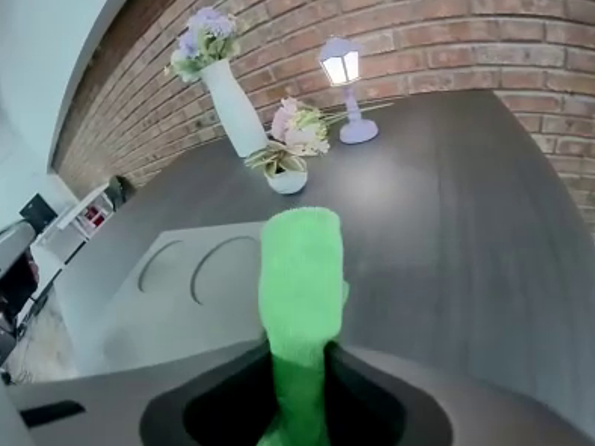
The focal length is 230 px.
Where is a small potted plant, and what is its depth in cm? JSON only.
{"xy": [286, 171], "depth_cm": 31.7}
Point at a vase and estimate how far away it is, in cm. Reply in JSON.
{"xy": [242, 126], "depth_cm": 51.9}
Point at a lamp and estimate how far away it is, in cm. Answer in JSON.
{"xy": [340, 53], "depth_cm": 30.7}
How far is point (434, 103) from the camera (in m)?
0.43
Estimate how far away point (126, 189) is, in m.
1.70
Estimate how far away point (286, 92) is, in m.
0.65
